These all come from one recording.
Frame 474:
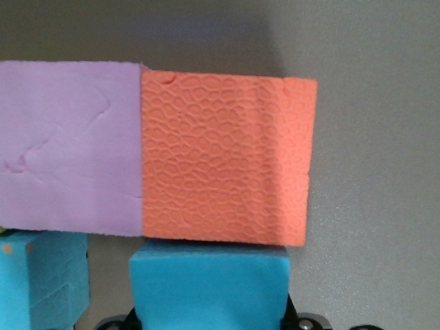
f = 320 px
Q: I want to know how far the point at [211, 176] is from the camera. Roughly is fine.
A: 111 millimeters
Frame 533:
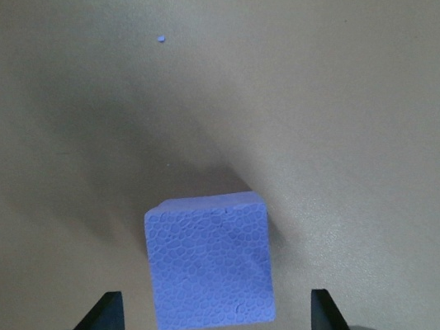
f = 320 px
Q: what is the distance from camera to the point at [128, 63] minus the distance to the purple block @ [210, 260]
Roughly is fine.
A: 58 millimeters
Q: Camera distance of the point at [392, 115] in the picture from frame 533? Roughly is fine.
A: 208 millimeters
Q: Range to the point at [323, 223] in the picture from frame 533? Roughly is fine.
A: 211 millimeters
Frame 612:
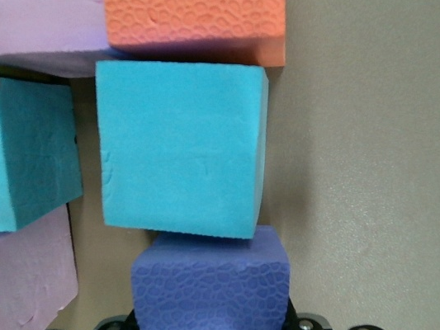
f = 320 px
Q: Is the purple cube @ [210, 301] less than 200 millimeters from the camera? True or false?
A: true
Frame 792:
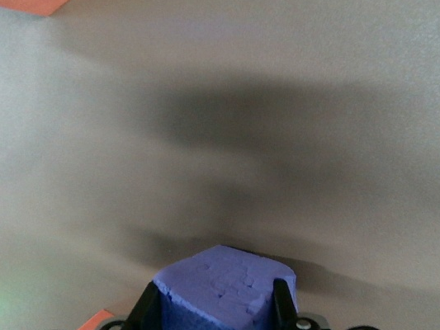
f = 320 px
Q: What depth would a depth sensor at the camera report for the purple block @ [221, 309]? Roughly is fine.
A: 132 millimeters
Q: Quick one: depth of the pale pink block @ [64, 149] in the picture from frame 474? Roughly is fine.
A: 119 millimeters
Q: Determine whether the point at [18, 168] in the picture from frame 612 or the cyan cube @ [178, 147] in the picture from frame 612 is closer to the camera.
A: the cyan cube @ [178, 147] in the picture from frame 612
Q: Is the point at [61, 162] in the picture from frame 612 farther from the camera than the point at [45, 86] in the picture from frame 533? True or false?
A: false
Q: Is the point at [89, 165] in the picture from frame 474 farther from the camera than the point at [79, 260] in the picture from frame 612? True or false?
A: false
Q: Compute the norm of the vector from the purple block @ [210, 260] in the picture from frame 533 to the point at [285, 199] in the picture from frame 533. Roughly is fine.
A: 78 millimeters
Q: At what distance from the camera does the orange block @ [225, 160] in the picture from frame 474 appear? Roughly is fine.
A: 110 millimeters
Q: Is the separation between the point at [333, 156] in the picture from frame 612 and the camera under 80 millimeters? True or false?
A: false
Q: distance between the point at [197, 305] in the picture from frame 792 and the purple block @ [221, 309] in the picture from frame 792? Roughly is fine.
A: 10 millimeters
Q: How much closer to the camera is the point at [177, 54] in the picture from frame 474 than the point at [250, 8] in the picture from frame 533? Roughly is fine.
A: 41 millimeters
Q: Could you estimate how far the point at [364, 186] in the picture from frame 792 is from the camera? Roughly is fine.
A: 149 millimeters
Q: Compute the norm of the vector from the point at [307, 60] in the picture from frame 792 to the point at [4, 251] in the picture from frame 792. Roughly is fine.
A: 318 millimeters
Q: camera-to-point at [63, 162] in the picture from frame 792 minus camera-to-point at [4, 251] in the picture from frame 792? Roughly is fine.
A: -66 millimeters
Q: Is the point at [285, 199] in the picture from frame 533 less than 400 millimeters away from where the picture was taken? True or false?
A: true
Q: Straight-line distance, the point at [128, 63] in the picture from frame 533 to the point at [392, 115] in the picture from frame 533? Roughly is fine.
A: 178 millimeters
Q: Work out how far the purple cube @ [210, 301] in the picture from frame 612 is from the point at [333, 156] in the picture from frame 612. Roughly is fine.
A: 95 millimeters
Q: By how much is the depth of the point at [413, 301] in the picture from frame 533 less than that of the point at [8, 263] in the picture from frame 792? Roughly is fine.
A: 100 millimeters
